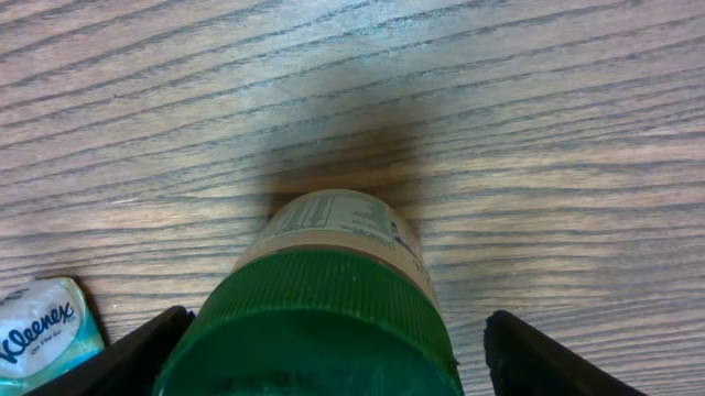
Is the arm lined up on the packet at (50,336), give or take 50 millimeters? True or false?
False

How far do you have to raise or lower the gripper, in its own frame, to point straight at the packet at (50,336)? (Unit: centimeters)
It's 3.6 centimeters down.

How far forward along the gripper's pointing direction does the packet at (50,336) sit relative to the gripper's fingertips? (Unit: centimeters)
Around 3.0 centimeters to go.

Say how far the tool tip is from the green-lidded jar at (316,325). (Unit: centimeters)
The green-lidded jar at (316,325) is 3.6 centimeters away.

